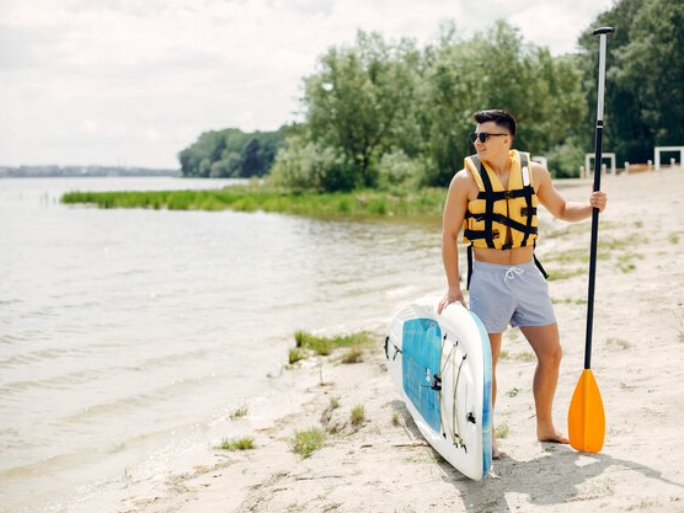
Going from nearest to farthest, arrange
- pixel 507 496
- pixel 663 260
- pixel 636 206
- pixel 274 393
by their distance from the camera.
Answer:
1. pixel 507 496
2. pixel 274 393
3. pixel 663 260
4. pixel 636 206

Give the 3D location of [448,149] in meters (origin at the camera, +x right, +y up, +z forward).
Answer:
(6.49, 6.53, 46.72)

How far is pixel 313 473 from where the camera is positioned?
501 centimetres

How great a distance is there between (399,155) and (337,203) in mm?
13008

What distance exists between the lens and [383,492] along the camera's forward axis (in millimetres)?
4415

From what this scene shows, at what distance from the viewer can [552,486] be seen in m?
4.09

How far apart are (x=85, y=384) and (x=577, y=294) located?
6157 mm

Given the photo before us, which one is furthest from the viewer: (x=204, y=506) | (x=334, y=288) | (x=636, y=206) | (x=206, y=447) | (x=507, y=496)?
(x=636, y=206)

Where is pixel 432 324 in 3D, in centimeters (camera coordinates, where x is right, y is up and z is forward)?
(62, -46, 522)

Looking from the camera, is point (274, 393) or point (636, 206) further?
point (636, 206)

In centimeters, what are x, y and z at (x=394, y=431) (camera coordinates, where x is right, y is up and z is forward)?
(39, -131, 574)

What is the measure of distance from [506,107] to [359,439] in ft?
139

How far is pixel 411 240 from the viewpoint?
23.8 m

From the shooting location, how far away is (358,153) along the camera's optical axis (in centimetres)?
5274

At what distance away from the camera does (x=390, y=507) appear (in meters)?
4.18

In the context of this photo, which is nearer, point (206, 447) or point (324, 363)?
point (206, 447)

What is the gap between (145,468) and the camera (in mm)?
6246

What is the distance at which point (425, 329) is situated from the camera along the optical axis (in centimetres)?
539

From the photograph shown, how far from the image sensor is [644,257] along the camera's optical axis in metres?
11.8

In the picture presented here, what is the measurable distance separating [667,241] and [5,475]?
1100cm

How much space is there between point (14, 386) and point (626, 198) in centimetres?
2159

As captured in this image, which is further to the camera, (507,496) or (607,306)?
(607,306)

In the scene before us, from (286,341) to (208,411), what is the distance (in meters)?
3.10
